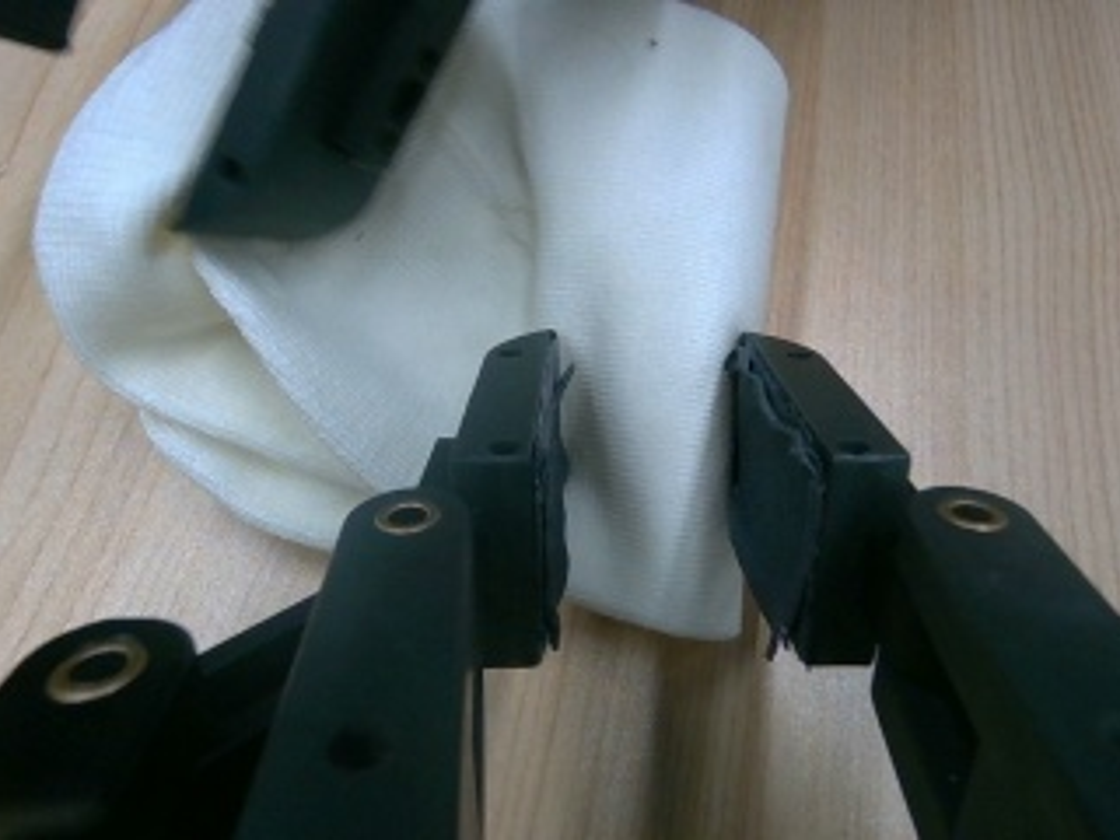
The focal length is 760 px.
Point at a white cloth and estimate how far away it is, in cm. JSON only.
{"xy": [568, 215], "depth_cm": 10.0}
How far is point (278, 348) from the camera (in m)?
0.083
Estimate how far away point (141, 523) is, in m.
0.112
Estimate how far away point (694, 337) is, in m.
0.092
